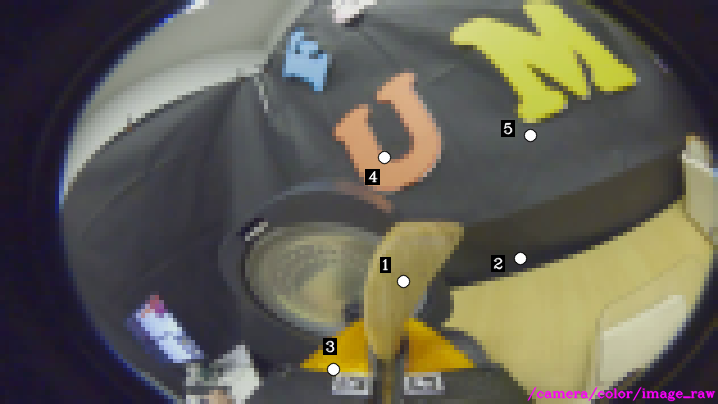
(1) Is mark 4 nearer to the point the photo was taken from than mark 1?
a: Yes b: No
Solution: b
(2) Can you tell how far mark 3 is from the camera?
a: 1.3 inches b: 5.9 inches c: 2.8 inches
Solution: c
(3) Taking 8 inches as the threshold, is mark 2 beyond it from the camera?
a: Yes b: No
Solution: a
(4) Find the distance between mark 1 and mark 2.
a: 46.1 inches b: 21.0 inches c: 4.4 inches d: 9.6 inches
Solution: b
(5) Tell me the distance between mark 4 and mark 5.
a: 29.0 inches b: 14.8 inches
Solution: b
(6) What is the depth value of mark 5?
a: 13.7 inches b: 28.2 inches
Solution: a
